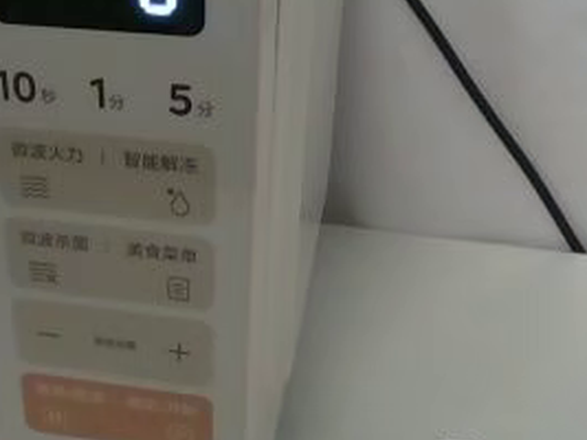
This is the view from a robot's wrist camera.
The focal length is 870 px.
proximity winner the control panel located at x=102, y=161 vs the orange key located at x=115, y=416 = The control panel.
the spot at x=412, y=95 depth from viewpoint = 51.2 cm.
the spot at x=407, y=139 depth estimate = 52.7 cm.
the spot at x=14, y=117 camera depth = 21.5 cm.
